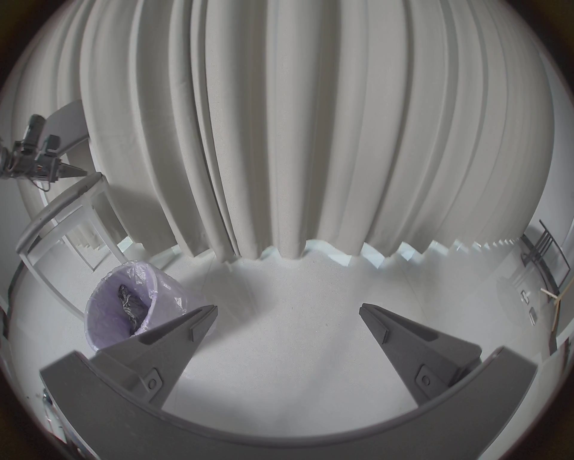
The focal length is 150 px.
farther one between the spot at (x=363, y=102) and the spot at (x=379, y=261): the spot at (x=379, y=261)
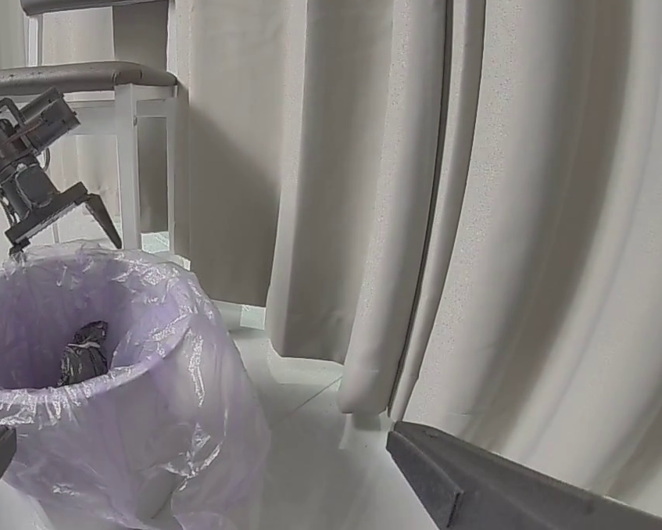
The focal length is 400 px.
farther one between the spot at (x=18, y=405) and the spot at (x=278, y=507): the spot at (x=278, y=507)
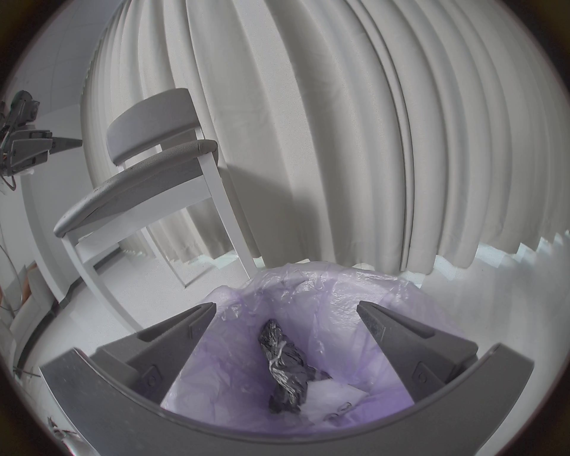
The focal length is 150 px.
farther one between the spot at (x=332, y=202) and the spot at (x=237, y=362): the spot at (x=332, y=202)
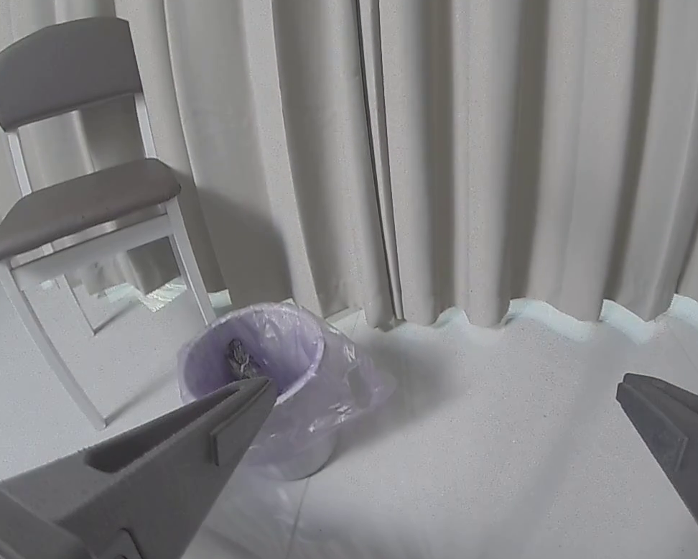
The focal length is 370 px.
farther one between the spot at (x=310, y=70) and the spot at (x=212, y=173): the spot at (x=212, y=173)
